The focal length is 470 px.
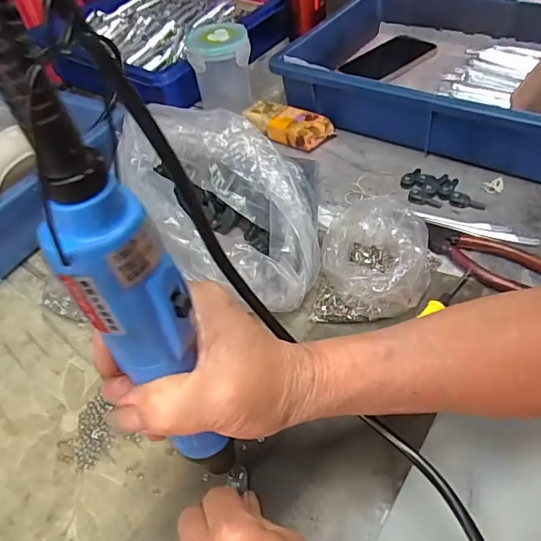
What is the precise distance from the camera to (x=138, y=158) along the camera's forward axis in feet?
1.45

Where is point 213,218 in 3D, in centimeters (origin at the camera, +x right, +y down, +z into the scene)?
(-5.9, -5.3, 48.5)

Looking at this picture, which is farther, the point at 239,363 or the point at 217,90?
the point at 217,90

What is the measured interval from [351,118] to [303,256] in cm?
23.5

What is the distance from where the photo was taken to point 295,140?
55.7cm

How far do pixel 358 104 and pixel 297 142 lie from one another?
0.08 metres

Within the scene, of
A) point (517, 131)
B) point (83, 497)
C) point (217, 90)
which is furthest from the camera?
point (217, 90)

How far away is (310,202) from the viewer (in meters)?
0.46

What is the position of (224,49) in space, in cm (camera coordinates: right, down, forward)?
(-5.3, -25.7, 54.6)

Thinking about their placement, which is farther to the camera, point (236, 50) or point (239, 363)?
point (236, 50)

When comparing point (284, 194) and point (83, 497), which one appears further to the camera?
point (284, 194)

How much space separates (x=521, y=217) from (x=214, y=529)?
39.1 centimetres

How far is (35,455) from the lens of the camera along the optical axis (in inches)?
13.54

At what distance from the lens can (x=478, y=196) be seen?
1.572ft

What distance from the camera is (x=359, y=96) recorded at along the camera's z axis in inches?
20.46

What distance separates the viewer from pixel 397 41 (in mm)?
702

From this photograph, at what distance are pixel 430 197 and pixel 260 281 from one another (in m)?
0.21

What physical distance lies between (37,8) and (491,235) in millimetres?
1787

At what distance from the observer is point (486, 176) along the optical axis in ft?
1.63

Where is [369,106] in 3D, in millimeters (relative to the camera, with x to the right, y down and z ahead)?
(110, -183, 524)

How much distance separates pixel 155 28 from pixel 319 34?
0.23 meters

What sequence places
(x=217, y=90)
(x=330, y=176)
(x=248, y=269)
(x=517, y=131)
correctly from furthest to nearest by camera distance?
(x=217, y=90) > (x=330, y=176) > (x=517, y=131) > (x=248, y=269)

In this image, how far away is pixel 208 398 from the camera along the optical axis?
0.624ft
